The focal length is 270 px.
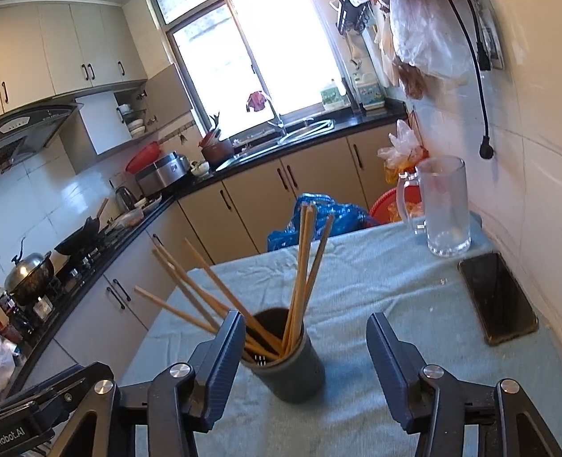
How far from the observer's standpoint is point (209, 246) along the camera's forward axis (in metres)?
1.810

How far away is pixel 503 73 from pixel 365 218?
56.7 cm

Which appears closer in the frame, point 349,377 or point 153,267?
point 349,377

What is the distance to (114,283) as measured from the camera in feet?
3.519

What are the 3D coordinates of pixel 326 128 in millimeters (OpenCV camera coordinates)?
(244, -559, 1430)

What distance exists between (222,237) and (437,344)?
5.193 ft

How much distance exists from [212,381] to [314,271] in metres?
0.182

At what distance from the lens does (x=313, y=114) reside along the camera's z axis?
1840 millimetres

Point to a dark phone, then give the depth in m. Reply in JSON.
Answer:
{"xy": [497, 297], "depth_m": 0.271}

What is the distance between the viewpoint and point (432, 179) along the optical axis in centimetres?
34.8

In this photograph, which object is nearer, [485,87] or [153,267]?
[485,87]

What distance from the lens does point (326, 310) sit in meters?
0.407

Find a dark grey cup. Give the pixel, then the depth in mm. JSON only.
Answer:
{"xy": [288, 364], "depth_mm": 244}

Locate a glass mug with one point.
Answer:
(443, 206)

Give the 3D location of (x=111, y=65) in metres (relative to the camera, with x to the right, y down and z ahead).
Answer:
(-1.217, -1.163, 1.401)

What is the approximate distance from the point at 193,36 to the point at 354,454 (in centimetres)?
245.8

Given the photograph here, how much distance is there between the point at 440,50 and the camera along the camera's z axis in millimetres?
419

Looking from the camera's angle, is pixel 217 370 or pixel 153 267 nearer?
pixel 217 370

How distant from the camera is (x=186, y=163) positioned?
1879 mm

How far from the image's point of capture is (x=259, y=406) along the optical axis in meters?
0.297
